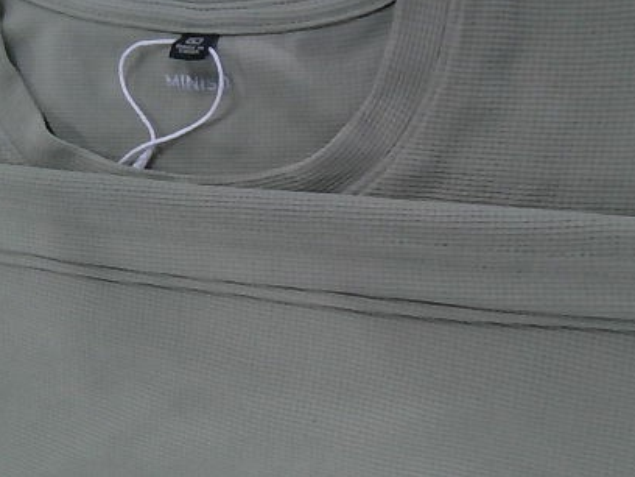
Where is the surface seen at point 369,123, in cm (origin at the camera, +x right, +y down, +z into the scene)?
(1.9, -4.1, 25.8)

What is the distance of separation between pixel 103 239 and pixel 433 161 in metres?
0.133

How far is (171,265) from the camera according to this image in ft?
0.925

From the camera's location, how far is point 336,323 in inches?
10.63

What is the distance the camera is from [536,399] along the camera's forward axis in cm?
25.2

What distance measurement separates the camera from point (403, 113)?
0.836ft

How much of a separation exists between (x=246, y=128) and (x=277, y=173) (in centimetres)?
2.1

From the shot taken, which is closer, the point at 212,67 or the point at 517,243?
the point at 517,243

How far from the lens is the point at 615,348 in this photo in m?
0.243

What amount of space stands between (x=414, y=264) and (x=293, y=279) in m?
0.047

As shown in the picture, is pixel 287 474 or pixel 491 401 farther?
pixel 287 474

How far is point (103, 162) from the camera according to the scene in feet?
0.940

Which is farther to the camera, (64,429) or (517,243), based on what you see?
(64,429)

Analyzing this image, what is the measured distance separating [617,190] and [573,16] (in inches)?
2.33

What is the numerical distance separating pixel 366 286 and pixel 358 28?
9.1cm

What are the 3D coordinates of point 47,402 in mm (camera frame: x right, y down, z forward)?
(-112, 68, 301)

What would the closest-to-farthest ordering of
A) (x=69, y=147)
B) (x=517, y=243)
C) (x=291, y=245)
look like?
1. (x=517, y=243)
2. (x=291, y=245)
3. (x=69, y=147)

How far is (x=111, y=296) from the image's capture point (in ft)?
0.954

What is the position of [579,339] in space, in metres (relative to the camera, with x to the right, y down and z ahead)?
(0.091, 0.035, 0.246)

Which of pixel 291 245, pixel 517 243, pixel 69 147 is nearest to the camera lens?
pixel 517 243

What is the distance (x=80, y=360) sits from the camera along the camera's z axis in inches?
11.69

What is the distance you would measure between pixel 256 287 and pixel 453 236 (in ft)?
0.257

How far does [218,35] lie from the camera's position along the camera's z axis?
27.0 cm
